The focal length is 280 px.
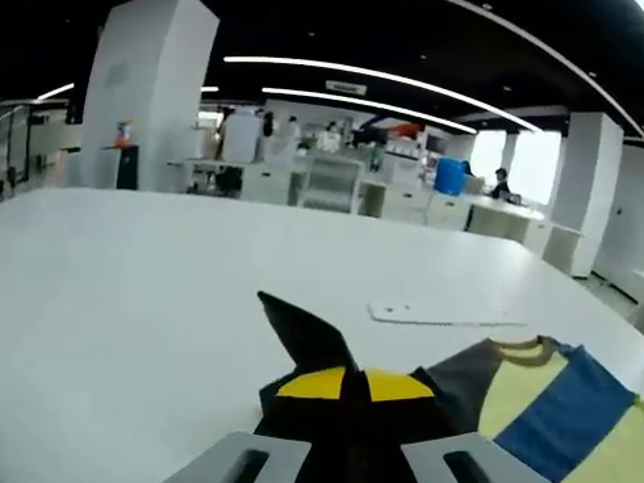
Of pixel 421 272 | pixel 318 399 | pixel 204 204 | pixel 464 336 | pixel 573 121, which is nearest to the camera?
pixel 318 399

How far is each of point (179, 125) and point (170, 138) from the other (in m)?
0.22

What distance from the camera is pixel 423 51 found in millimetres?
3302

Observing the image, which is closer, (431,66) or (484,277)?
(484,277)

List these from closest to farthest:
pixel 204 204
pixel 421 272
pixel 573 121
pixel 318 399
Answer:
pixel 318 399 → pixel 421 272 → pixel 204 204 → pixel 573 121

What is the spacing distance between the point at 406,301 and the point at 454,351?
12.9cm

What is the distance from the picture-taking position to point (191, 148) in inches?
85.03

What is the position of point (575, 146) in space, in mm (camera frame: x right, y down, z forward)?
(3974, -1612, 2886)

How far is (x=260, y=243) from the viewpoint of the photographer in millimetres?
593

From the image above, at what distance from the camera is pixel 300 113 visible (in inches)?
247.09

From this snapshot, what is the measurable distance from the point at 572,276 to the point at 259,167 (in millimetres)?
4536

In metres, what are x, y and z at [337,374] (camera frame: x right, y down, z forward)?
(0.005, 0.051, 0.099)

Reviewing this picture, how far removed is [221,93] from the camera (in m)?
5.96

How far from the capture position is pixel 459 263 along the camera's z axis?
24.92 inches

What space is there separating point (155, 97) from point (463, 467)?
9.327 feet

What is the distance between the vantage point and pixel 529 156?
4.42 metres

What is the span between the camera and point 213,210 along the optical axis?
789 millimetres

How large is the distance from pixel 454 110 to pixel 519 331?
708.1 cm

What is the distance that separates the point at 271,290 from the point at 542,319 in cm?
50.0

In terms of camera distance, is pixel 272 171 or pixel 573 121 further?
pixel 573 121

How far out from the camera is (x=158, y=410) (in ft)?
0.60

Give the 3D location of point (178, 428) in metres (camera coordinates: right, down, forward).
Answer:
(-0.127, 0.153, 0.172)

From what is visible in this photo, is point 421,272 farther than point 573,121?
No
